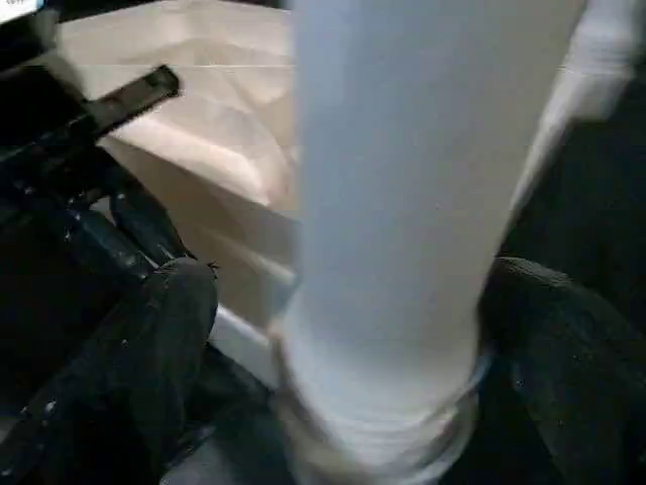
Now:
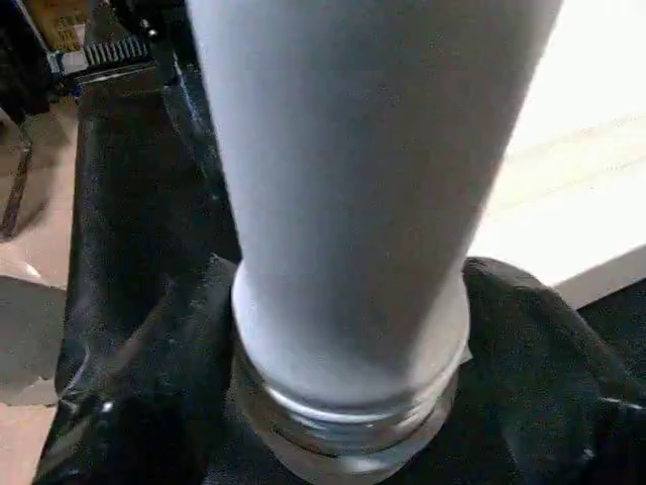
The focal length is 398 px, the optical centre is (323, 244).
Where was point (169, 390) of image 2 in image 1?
on the gripper
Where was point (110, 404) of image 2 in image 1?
moved
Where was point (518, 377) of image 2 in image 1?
on the gripper
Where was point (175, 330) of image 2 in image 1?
on the gripper
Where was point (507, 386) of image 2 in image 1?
on the gripper
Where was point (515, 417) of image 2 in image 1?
on the gripper
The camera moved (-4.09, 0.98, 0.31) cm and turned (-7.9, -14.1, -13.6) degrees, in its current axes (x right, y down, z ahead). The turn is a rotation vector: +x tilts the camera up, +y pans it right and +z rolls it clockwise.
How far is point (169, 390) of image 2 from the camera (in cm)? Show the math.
In image 1: it moves with the camera, so can't triangulate
Depth by eye ~ 6.0 cm
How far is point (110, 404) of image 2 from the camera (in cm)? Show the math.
In image 1: it moved, so can't triangulate
Depth by eye ~ 5.5 cm
